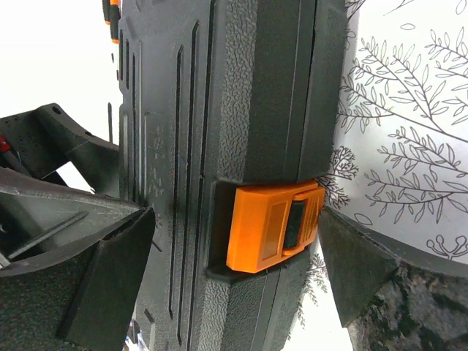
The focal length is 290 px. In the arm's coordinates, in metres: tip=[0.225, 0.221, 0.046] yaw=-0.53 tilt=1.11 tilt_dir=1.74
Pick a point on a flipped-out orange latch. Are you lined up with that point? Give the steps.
Flipped-out orange latch: pixel (265, 238)
Spot straight below the gripper: (235, 214)
Gap right in the picture ≈ 0.034 m
Gap up in the picture ≈ -0.002 m
Picture right, in the arm's axes = (cos(yaw), sin(yaw)) = (cos(-0.53), sin(-0.53)) = (0.863, -0.506)
Picture up, in the arm's axes = (-sin(yaw), cos(yaw)) = (0.506, 0.863)
Move = gap right × picture right + gap up × picture up = 0.034 × (0.863, -0.506) + (-0.002) × (0.506, 0.863) = (0.028, -0.019) m
Target = tip + move = (0.225, 0.221) + (0.028, -0.019) = (0.253, 0.202) m
Distance to move = √(0.028² + (-0.019)²) = 0.034 m
Lined up (within 0.02 m)? 0.034 ≥ 0.02, so no
